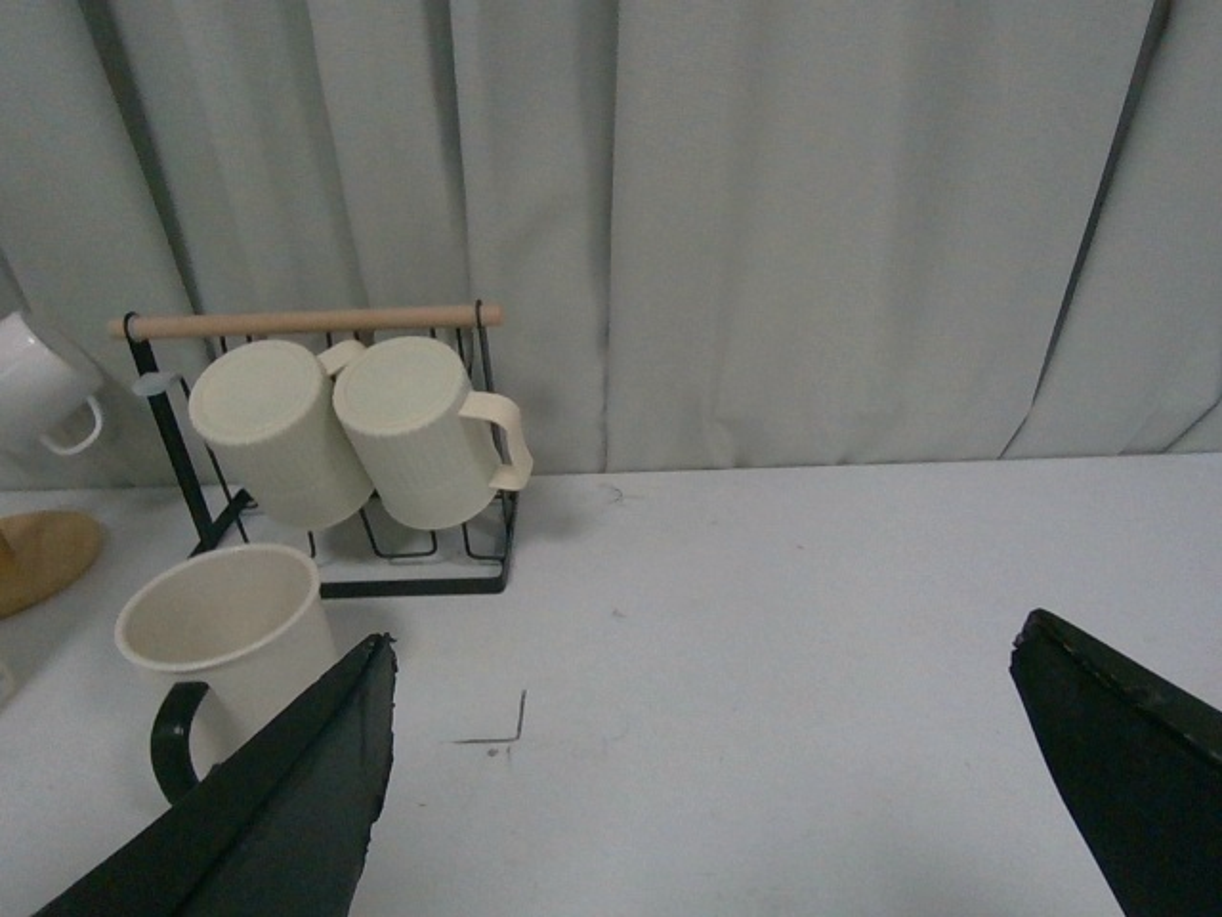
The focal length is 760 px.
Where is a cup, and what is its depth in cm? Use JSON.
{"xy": [413, 419], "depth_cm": 40.8}
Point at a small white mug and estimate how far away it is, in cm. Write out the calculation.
Location: (48, 377)
Endpoints: (51, 329), (51, 449)
Apparent span = 449 - 329 = 120 px
Physical span ≈ 8.0 cm
Depth = focal length × physical span / apparent span = 760 × 8.0 / 120 = 50.7 cm
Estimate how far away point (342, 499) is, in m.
0.462
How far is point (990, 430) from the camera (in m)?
0.614
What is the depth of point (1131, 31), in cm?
43.6
